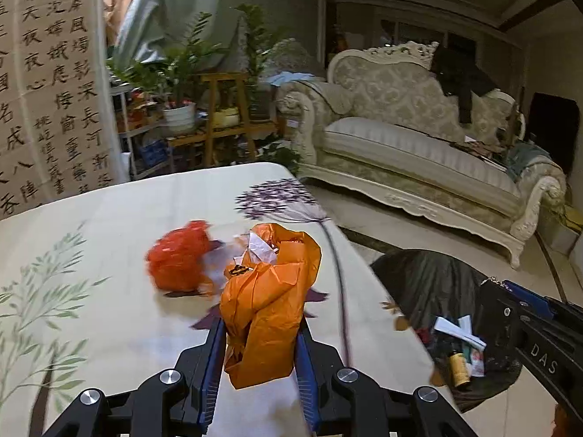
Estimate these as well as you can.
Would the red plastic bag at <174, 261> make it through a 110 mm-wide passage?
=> yes
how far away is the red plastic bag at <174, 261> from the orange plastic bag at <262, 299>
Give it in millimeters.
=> 126 mm
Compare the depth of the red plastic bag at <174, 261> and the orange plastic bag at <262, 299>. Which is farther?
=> the red plastic bag
